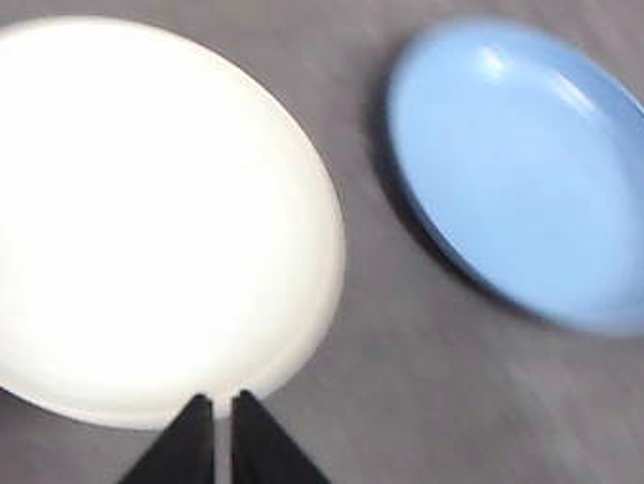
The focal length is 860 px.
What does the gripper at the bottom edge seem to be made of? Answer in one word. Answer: Plastic
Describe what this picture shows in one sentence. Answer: A slightly blurry view from above shows a white plate and a blue plate on a grey surface, with the dark tips of a gripper at the bottom edge.
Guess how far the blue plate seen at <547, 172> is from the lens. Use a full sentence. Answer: From the viewpoint of this photo, the blue plate seen at <547, 172> is 531 mm away.
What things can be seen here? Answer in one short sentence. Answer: There is a white plate, a blue plate, a grey surface and a dark gripper.
